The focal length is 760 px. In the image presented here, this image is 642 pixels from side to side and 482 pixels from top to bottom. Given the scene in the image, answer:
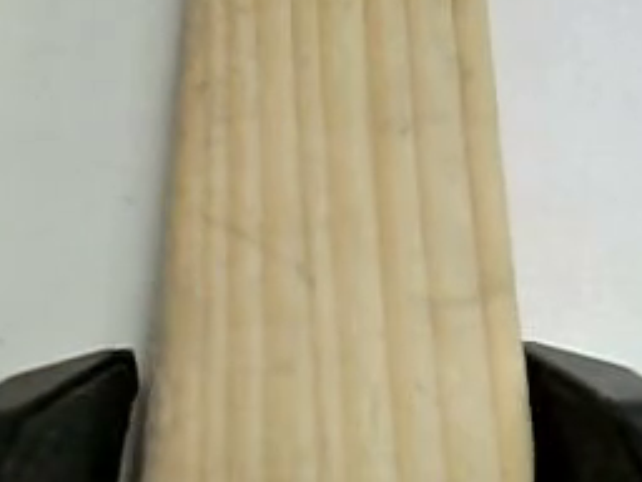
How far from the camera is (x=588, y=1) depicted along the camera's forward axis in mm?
128

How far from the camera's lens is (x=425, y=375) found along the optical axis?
3.29 inches

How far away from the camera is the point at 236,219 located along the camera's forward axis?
96 mm

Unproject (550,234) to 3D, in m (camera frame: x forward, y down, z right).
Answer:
(0.114, -0.001, 0.035)

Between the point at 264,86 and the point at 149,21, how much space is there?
40mm

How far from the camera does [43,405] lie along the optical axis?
78mm

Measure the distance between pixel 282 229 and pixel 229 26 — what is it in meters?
0.03

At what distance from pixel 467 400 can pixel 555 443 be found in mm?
10

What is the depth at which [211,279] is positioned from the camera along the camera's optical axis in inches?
3.67

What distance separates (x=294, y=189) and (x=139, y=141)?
0.04 m

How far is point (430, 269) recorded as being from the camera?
0.09m

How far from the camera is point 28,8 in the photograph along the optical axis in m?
0.13

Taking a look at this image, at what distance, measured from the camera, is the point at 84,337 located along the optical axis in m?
0.11

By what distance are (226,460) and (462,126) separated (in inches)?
1.96

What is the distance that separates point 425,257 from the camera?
0.294ft

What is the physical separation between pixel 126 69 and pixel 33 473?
0.237ft

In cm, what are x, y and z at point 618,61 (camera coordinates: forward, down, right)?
(12.3, -2.9, 4.8)

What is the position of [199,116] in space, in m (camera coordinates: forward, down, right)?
(0.104, -0.017, -0.016)
